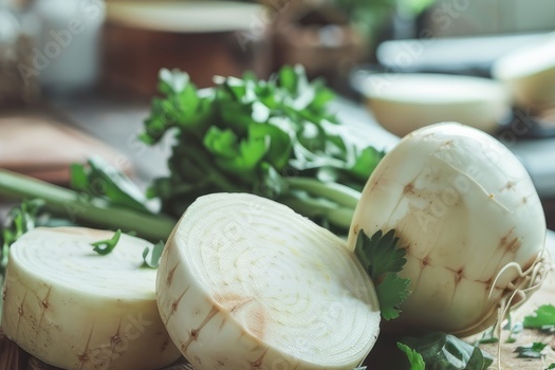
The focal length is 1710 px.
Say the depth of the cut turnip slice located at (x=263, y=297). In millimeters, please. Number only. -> 852
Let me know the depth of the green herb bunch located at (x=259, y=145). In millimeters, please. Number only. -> 980
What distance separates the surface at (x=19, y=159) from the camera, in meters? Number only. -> 1.394
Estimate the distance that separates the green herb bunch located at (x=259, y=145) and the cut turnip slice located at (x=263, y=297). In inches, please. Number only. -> 5.9
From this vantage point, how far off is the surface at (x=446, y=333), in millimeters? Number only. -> 911
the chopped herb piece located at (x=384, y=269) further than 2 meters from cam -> Nope
